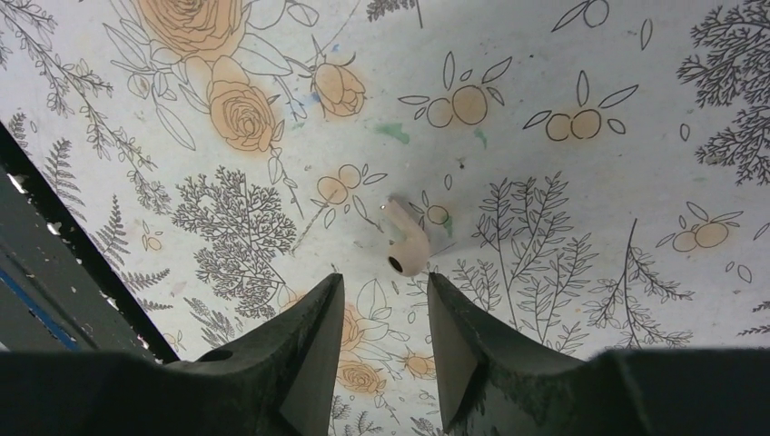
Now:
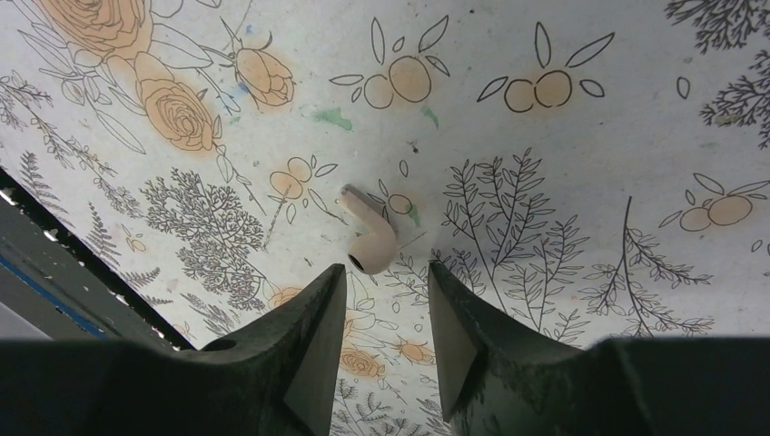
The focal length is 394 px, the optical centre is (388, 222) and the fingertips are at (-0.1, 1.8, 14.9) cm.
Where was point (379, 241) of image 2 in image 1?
[414, 248]
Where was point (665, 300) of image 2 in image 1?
[654, 314]
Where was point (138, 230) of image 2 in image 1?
[159, 227]
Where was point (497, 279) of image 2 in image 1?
[512, 290]
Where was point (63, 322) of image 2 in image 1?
[32, 328]
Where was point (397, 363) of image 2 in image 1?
[399, 378]
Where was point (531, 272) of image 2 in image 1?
[544, 284]
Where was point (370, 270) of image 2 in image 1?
[406, 274]
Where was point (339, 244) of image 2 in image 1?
[369, 251]
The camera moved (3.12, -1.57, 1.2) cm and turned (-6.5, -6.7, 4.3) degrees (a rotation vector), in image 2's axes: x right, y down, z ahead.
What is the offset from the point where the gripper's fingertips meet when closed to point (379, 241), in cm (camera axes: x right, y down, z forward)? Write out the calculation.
Same point in image 1: (414, 248)
Lens distortion: small
Corrected for the turn = (414, 248) rotated by (6.5, 6.7, -4.3) degrees = (461, 199)
Disparity in x = 461 - 379 = 82 px
Pixels from centre = 461 - 388 = 73 px
Depth = (focal length * move right - pixels from centre * move ahead) / disparity = (394 * 3.12 - 73 * 1.2) / 82 = (1229.28 - 87.6) / 82 = 1141.68 / 82 = 13.9 cm
Right of the camera = (x - centre x) * depth / focal length = (379 - 388) * 13.9 / 394 = -0.3 cm
Down from the camera = (y - centre y) * depth / focal length = (241 - 222) * 13.9 / 394 = 0.7 cm
Offset = (right, down, depth) - fingertips = (-0.3, 0.7, 13.9) - (-0.1, 1.8, 14.9) = (-0.2, -1.1, -1.0) cm
Between the fingers? maybe
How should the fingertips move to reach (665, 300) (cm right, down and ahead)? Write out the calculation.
Same point in image 1: (654, 314)
Lens distortion: small
Corrected for the turn = (654, 314) rotated by (6.5, 6.7, -4.3) degrees = (727, 251)
Disparity in x = 727 - 665 = 62 px
Pixels from centre = 727 - 388 = 339 px
Depth = (focal length * move right - pixels from centre * move ahead) / disparity = (394 * 3.12 - 339 * 1.2) / 62 = (1229.28 - 406.8) / 62 = 822.48 / 62 = 13.3 cm
Right of the camera: about 9.5 cm
Down from the camera: about 2.7 cm
Offset = (right, down, depth) - fingertips = (9.5, 2.7, 13.3) - (-0.1, 1.8, 14.9) = (9.6, 0.9, -1.6) cm
Between the fingers? no
